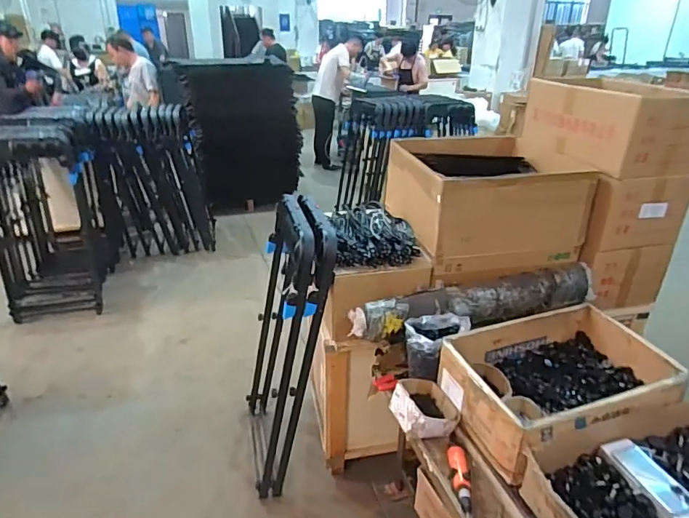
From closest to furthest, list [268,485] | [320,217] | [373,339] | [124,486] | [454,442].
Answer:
[454,442] → [373,339] → [320,217] → [268,485] → [124,486]

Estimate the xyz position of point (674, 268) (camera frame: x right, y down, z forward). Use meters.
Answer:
(1.495, 0.044, 2.157)

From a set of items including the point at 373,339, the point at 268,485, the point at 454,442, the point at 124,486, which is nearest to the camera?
the point at 454,442

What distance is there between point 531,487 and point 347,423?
0.911 meters

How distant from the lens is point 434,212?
1.497 meters

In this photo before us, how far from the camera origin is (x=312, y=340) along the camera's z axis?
1.543 meters

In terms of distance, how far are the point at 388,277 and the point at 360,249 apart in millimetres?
131

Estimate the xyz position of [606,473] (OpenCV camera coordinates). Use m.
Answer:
(0.583, 0.478, 1.060)

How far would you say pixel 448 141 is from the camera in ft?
6.578

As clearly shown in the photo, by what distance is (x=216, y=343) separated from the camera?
8.605 ft

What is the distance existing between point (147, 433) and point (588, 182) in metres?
2.110

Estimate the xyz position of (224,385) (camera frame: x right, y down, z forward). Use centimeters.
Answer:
(-60.0, 63.3, 239.3)

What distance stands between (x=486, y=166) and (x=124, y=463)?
6.580ft

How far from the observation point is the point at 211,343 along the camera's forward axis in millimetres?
2624

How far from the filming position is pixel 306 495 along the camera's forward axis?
186.0 cm

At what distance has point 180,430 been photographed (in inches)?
87.33

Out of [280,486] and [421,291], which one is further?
[280,486]

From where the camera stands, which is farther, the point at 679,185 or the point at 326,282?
the point at 679,185

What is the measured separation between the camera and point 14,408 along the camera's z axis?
2237 millimetres

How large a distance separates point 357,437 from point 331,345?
495 millimetres

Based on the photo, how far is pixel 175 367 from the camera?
2.501 meters

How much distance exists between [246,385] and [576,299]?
154.8 centimetres

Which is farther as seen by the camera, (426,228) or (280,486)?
(280,486)
